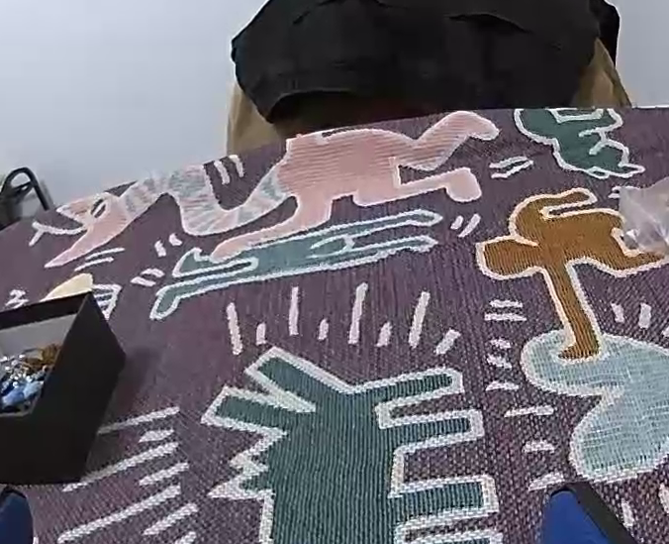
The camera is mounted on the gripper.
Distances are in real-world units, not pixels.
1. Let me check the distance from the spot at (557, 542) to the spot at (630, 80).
Around 177.0 cm.
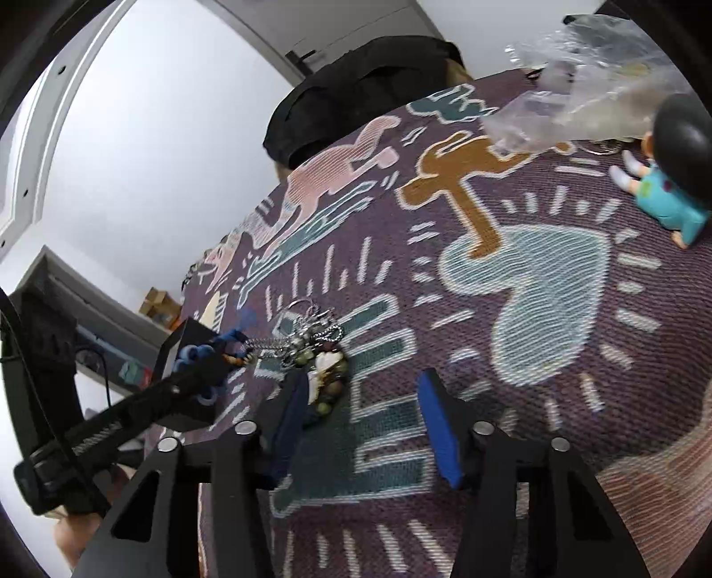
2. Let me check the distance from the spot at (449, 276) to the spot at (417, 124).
Around 27.1 cm.
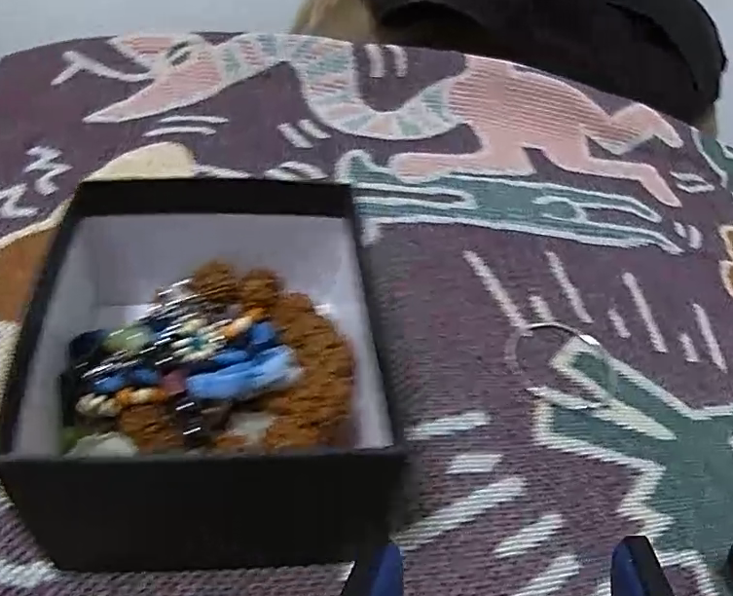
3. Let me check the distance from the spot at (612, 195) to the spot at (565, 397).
Around 21.3 cm.
